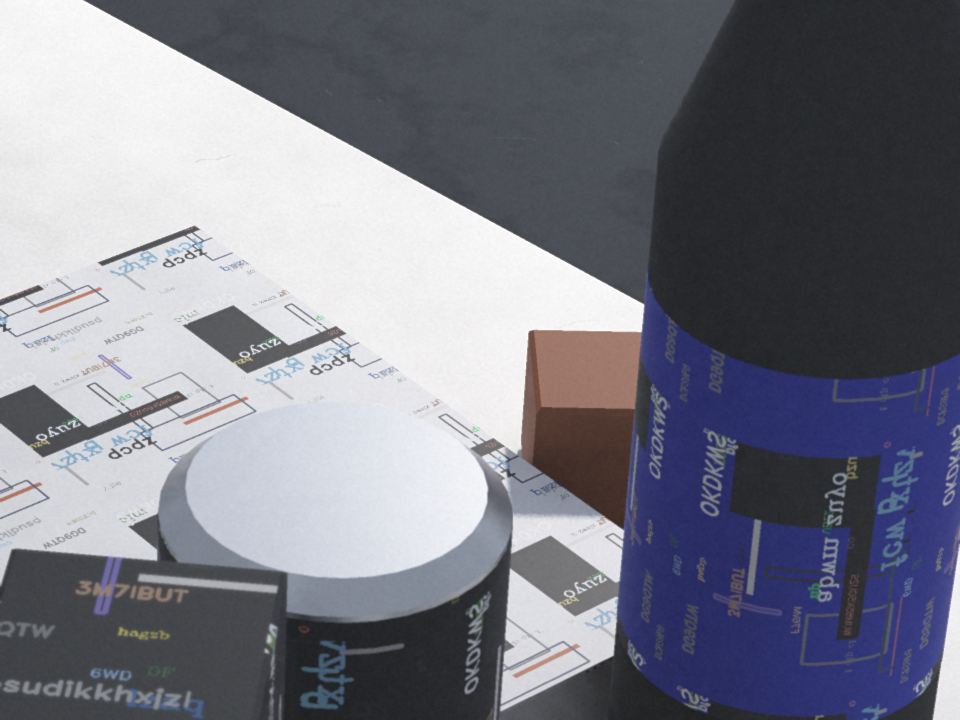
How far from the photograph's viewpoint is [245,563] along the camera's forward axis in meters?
0.554

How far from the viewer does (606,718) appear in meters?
0.740

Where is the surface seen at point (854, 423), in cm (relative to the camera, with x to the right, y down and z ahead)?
(6.3, 1.1, 64.1)

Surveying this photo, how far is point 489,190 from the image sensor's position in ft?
8.921

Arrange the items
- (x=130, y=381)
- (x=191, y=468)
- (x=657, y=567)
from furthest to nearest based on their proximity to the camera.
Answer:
1. (x=130, y=381)
2. (x=657, y=567)
3. (x=191, y=468)

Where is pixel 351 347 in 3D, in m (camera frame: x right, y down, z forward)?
(-0.027, -0.003, 0.811)

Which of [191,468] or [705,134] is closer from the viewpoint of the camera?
[191,468]

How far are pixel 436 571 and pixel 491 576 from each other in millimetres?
11

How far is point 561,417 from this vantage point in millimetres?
776

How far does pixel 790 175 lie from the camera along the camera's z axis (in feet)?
2.040

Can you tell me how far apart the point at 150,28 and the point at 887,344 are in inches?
90.27

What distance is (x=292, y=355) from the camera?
0.808 metres

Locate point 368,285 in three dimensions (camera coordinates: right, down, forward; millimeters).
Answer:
(-25, -17, 867)

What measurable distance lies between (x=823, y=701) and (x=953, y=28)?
0.126 m

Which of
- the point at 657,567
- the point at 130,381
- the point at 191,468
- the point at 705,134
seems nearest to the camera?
the point at 191,468

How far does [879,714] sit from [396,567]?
0.155 m

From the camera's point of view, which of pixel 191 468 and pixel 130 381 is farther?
pixel 130 381

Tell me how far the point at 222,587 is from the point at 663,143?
19.8 cm

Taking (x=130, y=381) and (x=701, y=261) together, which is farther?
(x=130, y=381)

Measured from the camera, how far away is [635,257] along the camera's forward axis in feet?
8.708

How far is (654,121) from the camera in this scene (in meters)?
2.813

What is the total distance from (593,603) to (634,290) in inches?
74.08

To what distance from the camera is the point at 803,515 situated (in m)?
0.651
